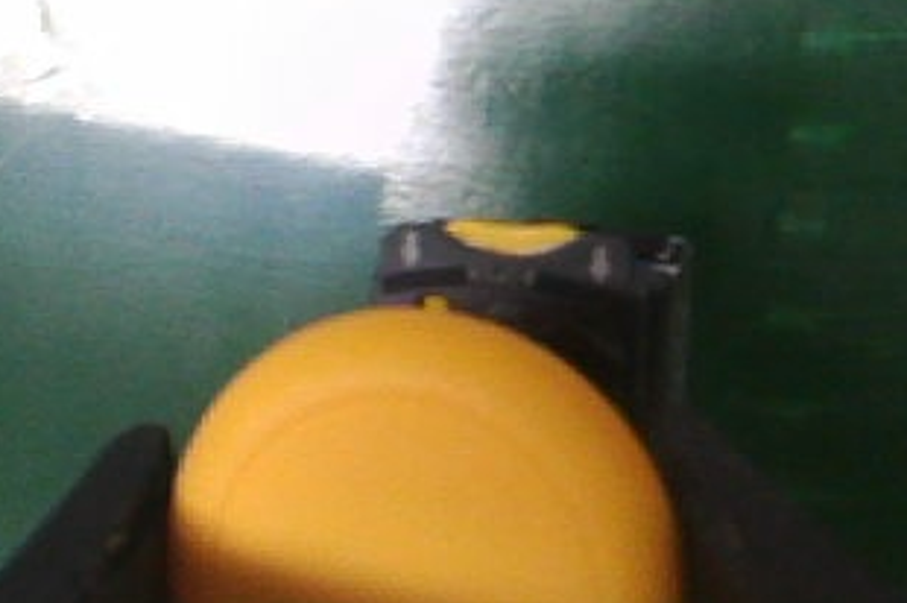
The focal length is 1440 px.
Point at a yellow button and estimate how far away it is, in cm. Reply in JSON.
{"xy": [431, 551], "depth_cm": 9.8}
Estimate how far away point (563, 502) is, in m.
0.10
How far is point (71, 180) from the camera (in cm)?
24.1
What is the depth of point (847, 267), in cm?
22.6
